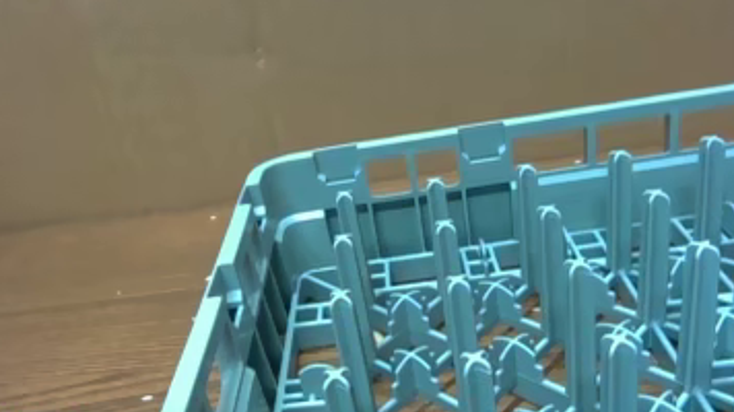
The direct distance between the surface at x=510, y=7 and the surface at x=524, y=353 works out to 32.1 centimetres.
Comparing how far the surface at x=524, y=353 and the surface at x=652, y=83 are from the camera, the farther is the surface at x=652, y=83.
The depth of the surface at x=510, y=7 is 55.8 centimetres.
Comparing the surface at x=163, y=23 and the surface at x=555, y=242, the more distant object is the surface at x=163, y=23.
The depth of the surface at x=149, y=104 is 61.2 centimetres.
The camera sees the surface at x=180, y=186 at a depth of 65.0 centimetres.
